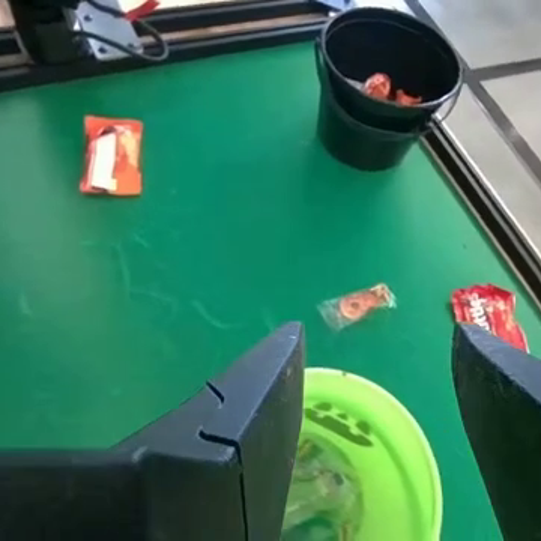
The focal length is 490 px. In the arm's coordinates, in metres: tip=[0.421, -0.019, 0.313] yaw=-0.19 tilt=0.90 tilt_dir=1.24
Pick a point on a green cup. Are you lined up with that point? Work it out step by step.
Green cup: pixel (383, 450)
Where the gripper would land if lowered straight down: (285, 491)
Error right in the image ~ 0.060 m
Error up in the image ~ 0.020 m
Image right, in the arm's axes = (cos(yaw), sin(yaw)) = (cos(-0.19), sin(-0.19)) = (0.982, -0.189)
Image up, in the arm's axes = (-sin(yaw), cos(yaw)) = (0.189, 0.982)
Move = error right * image right + error up * image up = 0.060 * (0.982, -0.189) + 0.020 * (0.189, 0.982) = (0.063, 0.008) m
New position = tip + move = (0.421, -0.019) + (0.063, 0.008) = (0.484, -0.011) m
Length of the move = sqrt(0.063**2 + 0.008**2) = 0.064 m
Lined up (within 0.02 m)? 0.064 >= 0.02, so no
